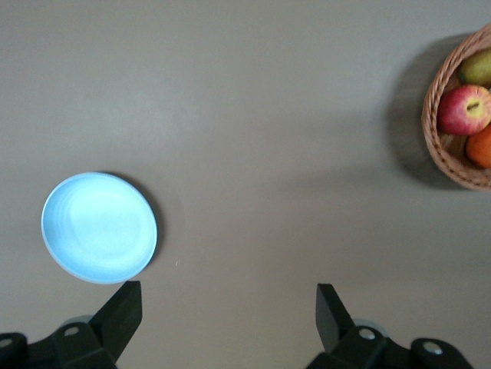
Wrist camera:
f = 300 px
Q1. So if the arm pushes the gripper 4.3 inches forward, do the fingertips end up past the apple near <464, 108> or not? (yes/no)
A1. No

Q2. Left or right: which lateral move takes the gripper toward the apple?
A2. right

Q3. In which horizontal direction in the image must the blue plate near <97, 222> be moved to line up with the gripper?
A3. right

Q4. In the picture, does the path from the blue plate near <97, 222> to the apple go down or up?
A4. up

